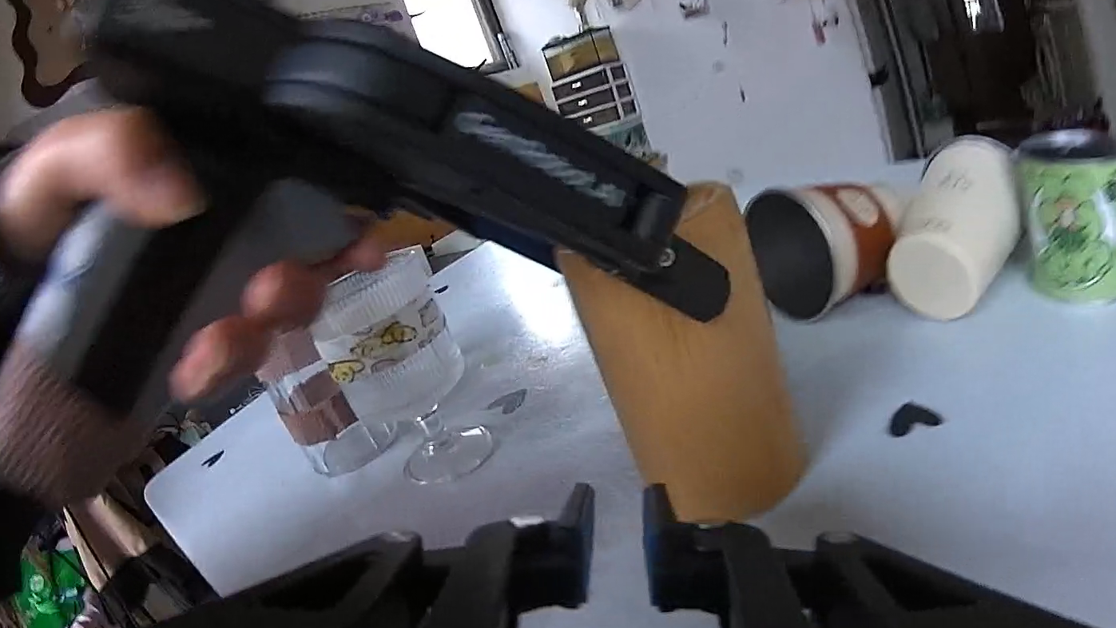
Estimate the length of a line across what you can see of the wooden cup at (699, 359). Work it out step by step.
True span: about 6.3 cm
Edges: (608, 394), (775, 331)
Apparent span = sqrt((775 - 608)^2 + (394 - 331)^2) = 178 px
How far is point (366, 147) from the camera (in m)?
0.10
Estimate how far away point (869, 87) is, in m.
2.16
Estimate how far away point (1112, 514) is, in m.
0.15
